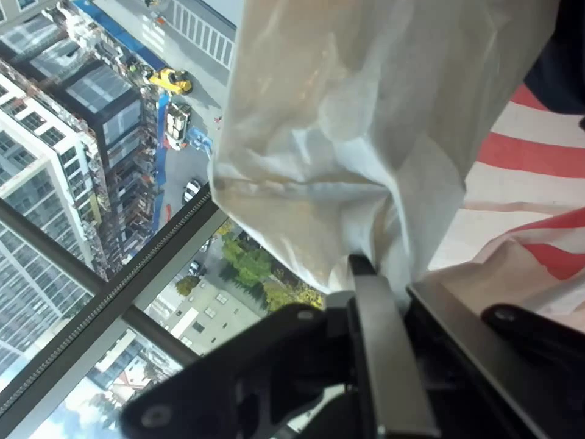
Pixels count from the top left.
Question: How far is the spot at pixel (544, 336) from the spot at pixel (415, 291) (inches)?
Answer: 1.4 inches

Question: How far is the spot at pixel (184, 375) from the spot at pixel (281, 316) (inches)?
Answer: 1.3 inches

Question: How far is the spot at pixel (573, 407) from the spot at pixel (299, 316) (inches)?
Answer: 2.4 inches

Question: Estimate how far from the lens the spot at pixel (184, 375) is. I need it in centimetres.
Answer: 9.3 centimetres

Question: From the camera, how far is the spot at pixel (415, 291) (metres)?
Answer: 0.133 metres

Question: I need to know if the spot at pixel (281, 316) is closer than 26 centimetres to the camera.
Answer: yes

